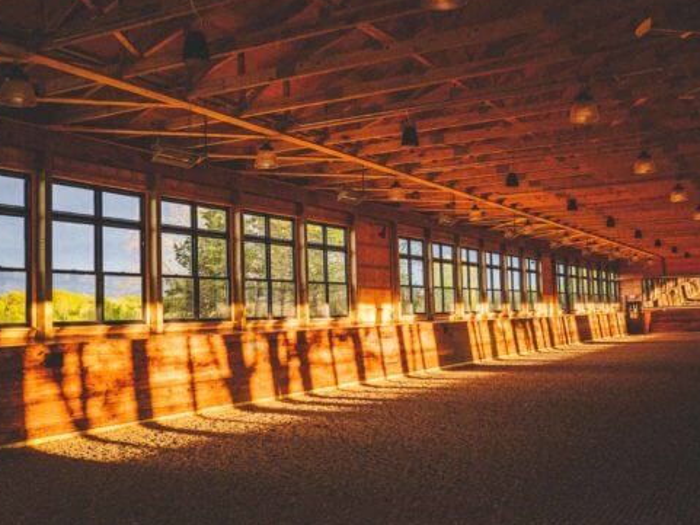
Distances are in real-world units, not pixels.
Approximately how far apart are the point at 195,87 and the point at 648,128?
6.25 meters

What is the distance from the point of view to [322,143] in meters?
10.5

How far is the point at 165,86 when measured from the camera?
8041 mm

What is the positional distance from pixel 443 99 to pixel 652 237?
62.8 ft

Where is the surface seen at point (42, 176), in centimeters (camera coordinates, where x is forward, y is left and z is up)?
(957, 409, 115)

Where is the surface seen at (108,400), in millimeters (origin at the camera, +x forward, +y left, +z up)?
(8301, 2803, -1613)

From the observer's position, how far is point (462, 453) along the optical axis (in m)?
5.86

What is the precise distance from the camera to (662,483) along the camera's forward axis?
4.58 m

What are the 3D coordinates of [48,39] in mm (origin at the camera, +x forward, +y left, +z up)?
(6293, 2638, 1959)

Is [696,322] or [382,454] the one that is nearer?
[382,454]

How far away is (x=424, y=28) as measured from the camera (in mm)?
7366

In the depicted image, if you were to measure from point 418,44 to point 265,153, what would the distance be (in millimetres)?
3392

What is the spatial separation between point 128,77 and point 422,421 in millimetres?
4826

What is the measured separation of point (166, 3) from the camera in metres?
5.59

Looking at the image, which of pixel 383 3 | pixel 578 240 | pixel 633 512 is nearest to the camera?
pixel 633 512

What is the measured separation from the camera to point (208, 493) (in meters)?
4.91

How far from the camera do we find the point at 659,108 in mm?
9256

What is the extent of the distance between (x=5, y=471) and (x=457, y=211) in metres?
13.3

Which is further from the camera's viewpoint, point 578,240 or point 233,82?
point 578,240

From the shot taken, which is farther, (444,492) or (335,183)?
(335,183)

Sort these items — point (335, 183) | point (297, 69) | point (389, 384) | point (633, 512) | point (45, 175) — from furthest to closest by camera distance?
point (335, 183) > point (389, 384) > point (45, 175) > point (297, 69) > point (633, 512)

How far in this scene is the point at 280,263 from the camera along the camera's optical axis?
13.8 meters

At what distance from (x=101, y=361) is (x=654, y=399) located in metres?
6.86
